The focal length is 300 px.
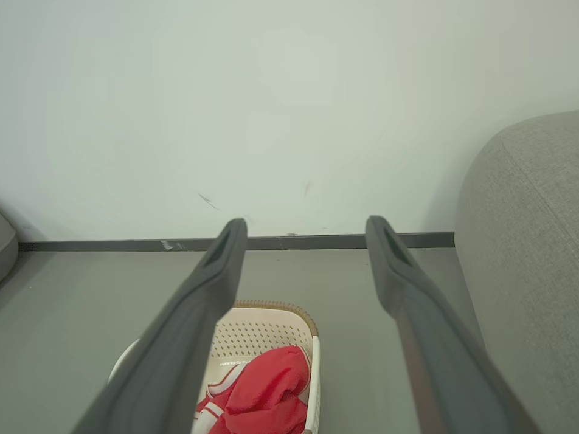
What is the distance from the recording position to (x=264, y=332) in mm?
519

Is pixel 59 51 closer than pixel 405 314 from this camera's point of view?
No

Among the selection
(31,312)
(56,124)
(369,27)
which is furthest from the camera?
(31,312)

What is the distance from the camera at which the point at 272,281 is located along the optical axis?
0.720 m

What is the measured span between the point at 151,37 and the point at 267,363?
56.4 cm

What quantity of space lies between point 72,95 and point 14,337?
641 mm

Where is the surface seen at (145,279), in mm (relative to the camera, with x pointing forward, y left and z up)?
(825, 395, -171)

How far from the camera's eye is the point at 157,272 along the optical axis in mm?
838

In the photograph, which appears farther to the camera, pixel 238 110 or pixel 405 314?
pixel 238 110

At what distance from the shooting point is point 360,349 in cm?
55.2

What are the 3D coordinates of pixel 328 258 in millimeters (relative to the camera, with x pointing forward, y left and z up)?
(739, -98, -101)

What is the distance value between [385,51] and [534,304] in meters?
0.378

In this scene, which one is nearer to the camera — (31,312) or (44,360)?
(44,360)

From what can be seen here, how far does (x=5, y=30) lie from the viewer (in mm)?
548

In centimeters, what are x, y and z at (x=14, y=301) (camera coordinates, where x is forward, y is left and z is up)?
(86.3, 81.1, -25.1)

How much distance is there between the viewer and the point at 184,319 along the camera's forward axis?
0.072 metres

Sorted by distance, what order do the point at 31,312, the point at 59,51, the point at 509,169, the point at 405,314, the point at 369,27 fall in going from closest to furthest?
the point at 405,314 < the point at 509,169 < the point at 369,27 < the point at 59,51 < the point at 31,312

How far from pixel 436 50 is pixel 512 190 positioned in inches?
9.23

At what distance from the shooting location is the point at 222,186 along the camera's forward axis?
69.6 cm

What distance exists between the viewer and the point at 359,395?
1.611ft

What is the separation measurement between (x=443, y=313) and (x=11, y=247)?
129.2 centimetres

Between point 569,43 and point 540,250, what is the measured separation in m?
0.320

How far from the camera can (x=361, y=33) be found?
17.06 inches
